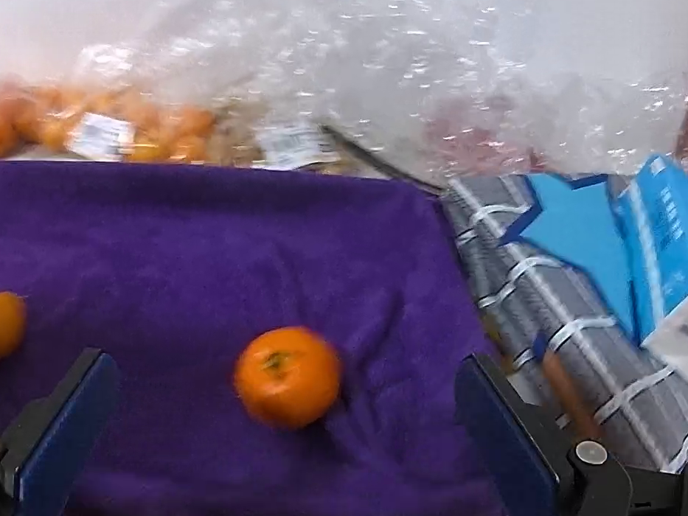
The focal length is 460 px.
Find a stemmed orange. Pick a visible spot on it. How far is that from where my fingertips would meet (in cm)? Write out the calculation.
Where the fingertips would meet: at (288, 357), depth ~ 12.9 cm
Stemmed orange: at (288, 377), depth ~ 17.0 cm
Ahead = object depth - fingertip depth = 17.0 - 12.9 = 4.1 cm
Right of the fingertips ~ 0.0 cm
Down from the fingertips ~ 2.0 cm
Distance = sqrt(ahead**2 + right**2 + down**2) = sqrt(4.1**2 + 0.0**2 + 2.0**2) = 4.6 cm
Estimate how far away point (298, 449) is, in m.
0.177
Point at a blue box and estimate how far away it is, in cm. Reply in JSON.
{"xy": [675, 246], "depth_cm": 19.2}
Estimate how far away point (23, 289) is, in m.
0.237
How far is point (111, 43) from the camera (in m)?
0.392
